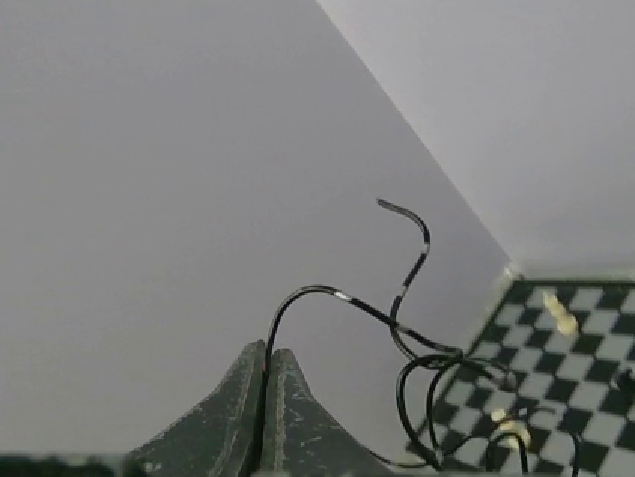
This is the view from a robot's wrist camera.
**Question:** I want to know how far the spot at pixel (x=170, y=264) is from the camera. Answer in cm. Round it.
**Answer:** 67

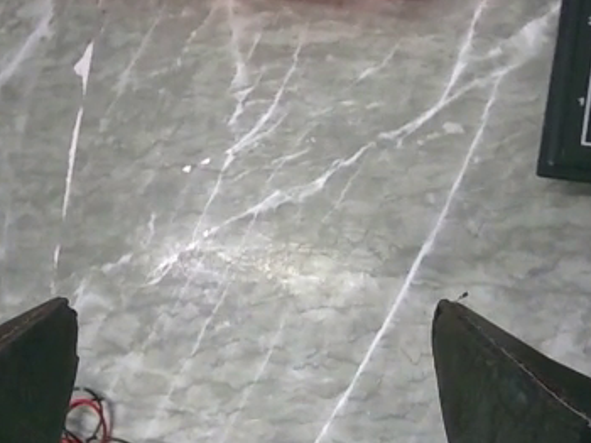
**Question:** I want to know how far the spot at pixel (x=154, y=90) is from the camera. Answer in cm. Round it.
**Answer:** 35

